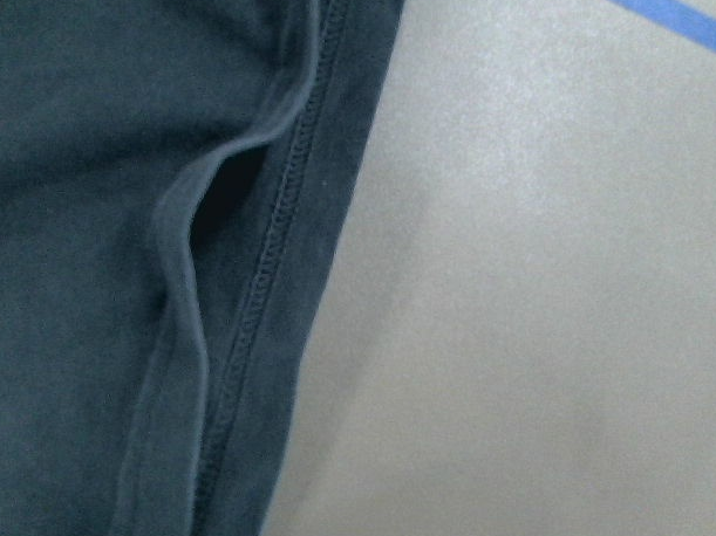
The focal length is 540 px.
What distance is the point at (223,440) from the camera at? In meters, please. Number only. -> 0.140
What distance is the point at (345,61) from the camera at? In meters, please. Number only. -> 0.154
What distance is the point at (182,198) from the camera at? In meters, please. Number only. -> 0.137
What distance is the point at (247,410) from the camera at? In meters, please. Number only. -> 0.143
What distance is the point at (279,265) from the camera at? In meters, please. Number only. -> 0.145
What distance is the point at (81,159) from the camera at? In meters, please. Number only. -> 0.134
